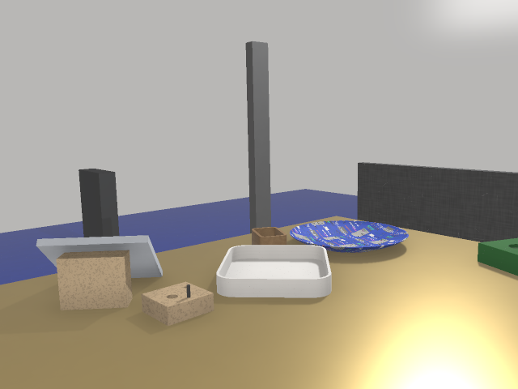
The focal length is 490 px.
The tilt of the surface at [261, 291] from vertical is 0 deg.
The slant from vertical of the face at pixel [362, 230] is 68 deg.
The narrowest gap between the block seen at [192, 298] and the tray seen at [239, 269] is 4 cm.
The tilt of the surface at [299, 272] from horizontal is 0 deg.
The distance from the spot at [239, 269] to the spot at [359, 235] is 31 cm.
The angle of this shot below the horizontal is 9 deg.
